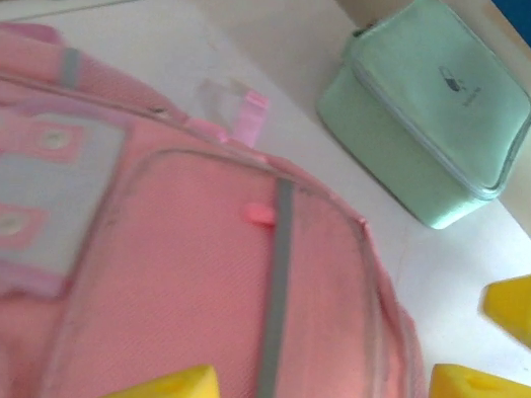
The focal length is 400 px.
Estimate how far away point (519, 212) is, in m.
0.642
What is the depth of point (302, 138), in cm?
44.5
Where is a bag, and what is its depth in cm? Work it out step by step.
Location: (424, 105)
Edges: (355, 34), (503, 187)
Size in pixels = √((503 − 355)² + (187 − 34)²) = 213 px
Actual size ≈ 22.9 cm
Distance = focal length × actual size / size in pixels = 400 × 22.9 / 213 = 43.0 cm
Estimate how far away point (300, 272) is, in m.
0.233
